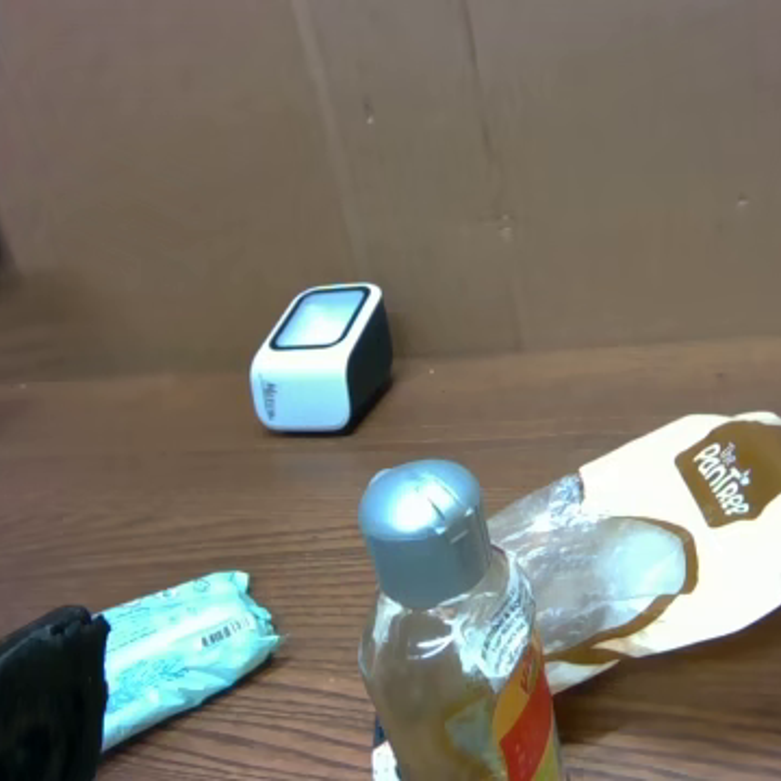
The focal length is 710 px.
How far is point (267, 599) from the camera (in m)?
0.398
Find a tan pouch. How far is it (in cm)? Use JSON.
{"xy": [719, 513], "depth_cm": 28.8}
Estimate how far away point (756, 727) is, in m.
0.274
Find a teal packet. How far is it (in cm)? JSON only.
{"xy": [191, 638], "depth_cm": 34.5}
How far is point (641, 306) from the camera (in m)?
0.607
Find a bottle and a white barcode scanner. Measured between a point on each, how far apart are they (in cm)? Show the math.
Bottle: at (447, 649), depth ≈ 17.6 cm
White barcode scanner: at (322, 361), depth ≈ 54.9 cm
Offset across the image ≈ 14.1 cm
Depth offset = 54.9 - 17.6 = 37.3 cm
Total distance = sqrt(offset across the image^2 + depth offset^2) = sqrt(14.1^2 + 37.3^2) = 39.9 cm
